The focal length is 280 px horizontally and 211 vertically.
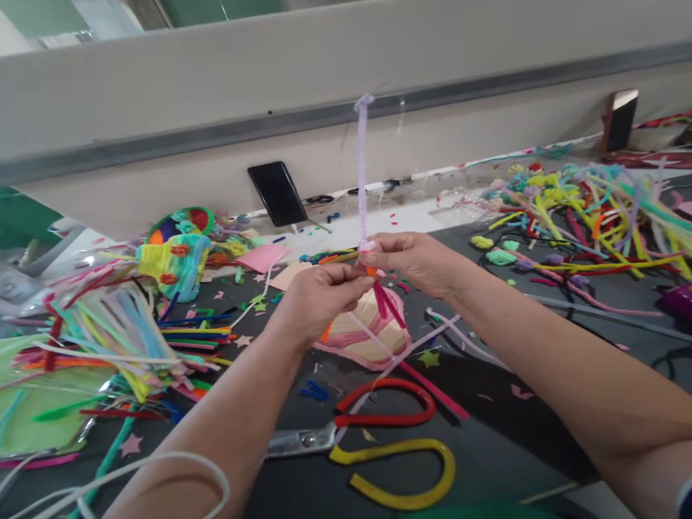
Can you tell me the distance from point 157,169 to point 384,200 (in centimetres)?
46.3

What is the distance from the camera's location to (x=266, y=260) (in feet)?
1.773

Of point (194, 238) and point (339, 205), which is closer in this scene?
point (194, 238)

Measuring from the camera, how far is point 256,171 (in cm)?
54.9

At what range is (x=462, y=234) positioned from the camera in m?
0.541

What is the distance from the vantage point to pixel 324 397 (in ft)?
1.027

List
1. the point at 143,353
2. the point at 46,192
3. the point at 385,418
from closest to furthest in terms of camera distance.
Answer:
the point at 385,418 < the point at 143,353 < the point at 46,192

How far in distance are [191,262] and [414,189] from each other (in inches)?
20.27

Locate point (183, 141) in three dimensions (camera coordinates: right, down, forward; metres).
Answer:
(-0.256, -0.248, 0.444)

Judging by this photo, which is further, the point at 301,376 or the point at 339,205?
the point at 339,205

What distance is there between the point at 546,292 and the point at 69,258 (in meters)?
0.971

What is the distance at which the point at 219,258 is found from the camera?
534 mm

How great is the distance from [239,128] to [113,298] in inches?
17.51

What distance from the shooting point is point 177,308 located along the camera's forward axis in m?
0.472

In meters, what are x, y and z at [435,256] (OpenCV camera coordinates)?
(0.081, -0.004, 0.250)

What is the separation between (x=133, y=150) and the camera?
0.437 meters

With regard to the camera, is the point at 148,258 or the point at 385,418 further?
the point at 148,258

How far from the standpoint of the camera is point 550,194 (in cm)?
51.8

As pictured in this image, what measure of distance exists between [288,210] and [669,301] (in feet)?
2.049

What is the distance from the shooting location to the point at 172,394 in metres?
0.337

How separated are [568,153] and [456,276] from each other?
0.788 meters

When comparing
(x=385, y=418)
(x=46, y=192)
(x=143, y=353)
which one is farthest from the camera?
(x=46, y=192)

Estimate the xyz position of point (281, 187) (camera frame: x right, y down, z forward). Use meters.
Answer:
(-0.132, -0.195, 0.570)
